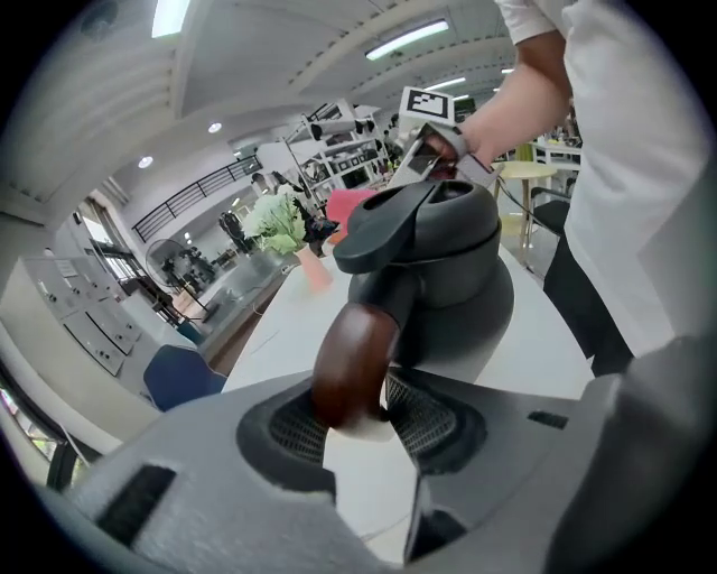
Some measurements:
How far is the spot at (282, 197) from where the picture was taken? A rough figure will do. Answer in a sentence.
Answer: The spot at (282, 197) sits about 382 mm away.
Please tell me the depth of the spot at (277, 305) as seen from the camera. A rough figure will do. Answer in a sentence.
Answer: I'd estimate 523 mm.
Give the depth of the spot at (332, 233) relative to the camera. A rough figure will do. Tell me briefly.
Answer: Approximately 2363 mm.
